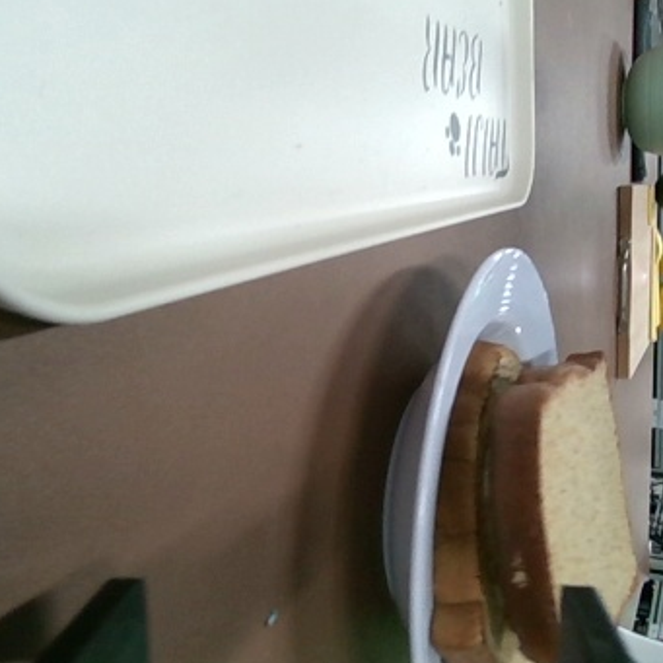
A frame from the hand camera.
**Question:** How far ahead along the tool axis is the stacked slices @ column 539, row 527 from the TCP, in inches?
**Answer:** 3.4 inches

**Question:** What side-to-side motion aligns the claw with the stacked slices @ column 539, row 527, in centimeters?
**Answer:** right 5.6 centimeters

